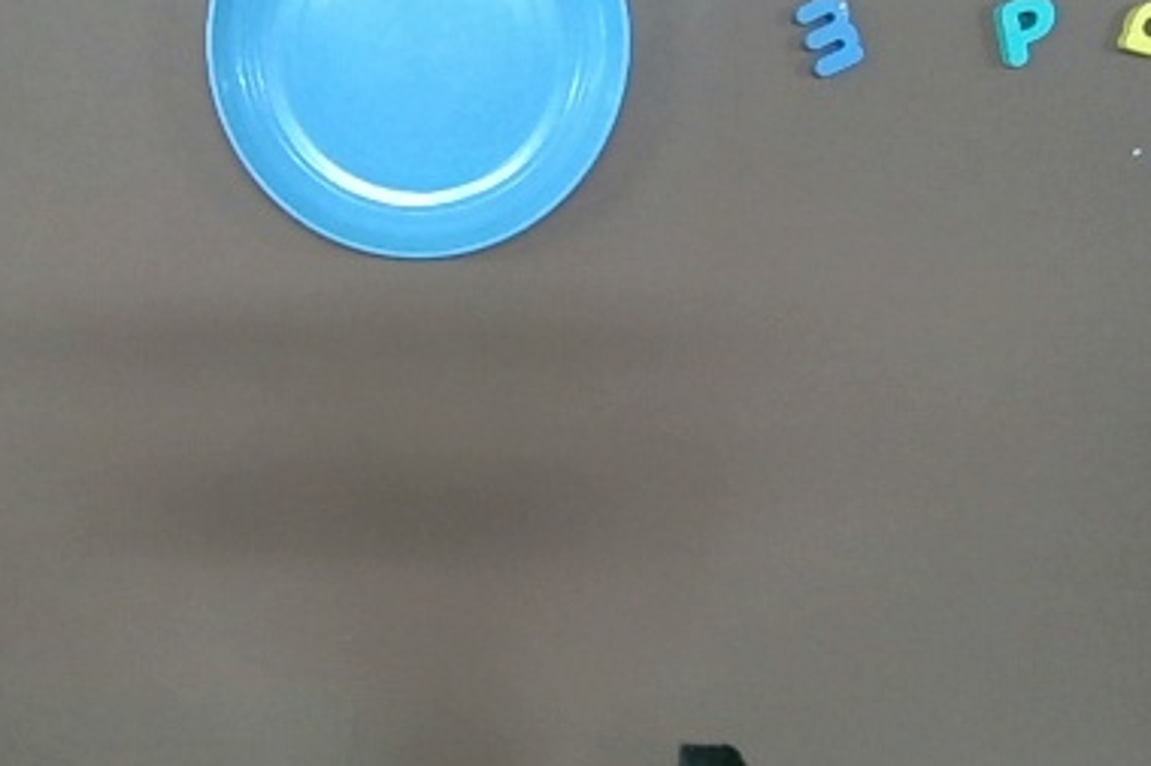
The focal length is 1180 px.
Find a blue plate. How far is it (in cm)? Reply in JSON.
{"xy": [416, 28], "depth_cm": 56.3}
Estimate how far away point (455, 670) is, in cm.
65.5
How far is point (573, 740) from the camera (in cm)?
66.6
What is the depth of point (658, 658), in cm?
65.4
